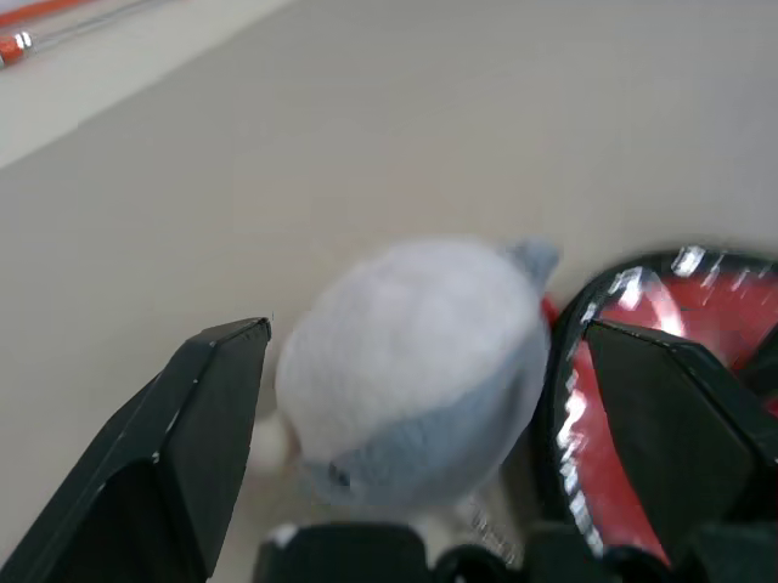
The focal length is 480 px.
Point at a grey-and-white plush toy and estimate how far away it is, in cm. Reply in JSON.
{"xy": [413, 352], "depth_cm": 11.0}
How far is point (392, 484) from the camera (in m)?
0.111
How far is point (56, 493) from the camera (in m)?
0.058
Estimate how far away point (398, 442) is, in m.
0.107
